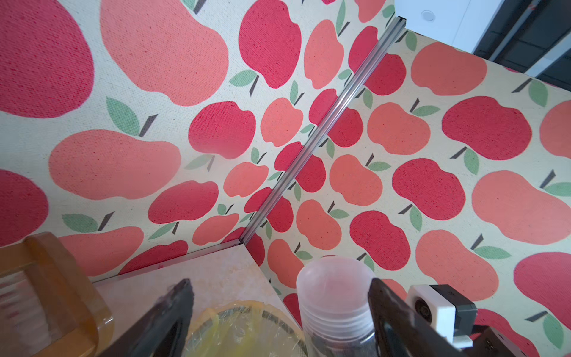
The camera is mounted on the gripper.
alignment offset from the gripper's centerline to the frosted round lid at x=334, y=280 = right by 3.8 cm, down by 4.3 cm
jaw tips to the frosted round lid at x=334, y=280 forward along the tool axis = 3.6 cm
